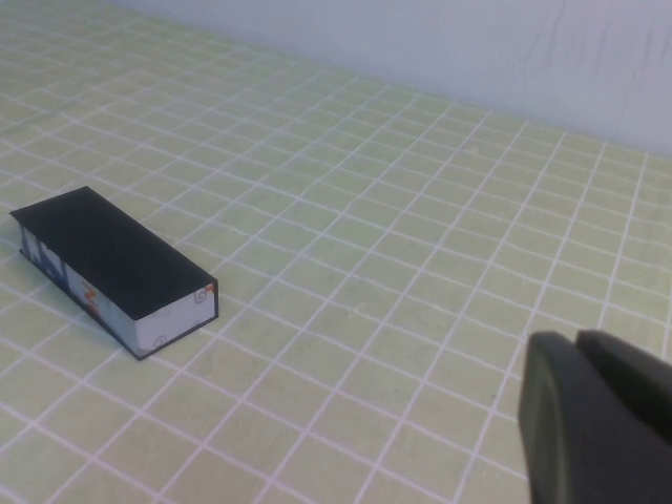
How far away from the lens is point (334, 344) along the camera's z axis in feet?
1.504

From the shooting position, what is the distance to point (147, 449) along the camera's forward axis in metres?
0.376

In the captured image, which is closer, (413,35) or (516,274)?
(516,274)

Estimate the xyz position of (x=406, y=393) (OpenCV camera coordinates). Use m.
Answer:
(0.049, 0.086, 0.428)

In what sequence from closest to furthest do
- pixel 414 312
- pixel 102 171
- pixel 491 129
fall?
pixel 414 312 → pixel 102 171 → pixel 491 129

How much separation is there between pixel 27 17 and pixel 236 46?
31.2cm

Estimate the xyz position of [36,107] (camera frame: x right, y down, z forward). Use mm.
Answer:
(-333, -177, 718)

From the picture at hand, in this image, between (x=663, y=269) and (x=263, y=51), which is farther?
(x=263, y=51)

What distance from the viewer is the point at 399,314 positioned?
0.491 metres

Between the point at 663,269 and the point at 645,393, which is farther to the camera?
the point at 663,269

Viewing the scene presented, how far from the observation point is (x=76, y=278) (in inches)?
17.43

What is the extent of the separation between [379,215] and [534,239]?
145mm

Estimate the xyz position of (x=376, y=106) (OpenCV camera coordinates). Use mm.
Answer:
(54, -202, 810)

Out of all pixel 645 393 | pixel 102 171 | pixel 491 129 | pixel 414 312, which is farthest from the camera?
pixel 491 129

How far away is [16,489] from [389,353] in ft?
0.804

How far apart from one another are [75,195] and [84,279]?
0.106 m

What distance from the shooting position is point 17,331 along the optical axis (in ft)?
1.448

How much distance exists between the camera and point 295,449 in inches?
15.14

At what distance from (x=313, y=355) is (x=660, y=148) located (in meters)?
0.528

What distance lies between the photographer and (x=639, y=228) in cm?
62.7

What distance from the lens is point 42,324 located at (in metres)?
0.448

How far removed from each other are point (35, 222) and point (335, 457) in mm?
282

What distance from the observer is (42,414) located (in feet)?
1.277
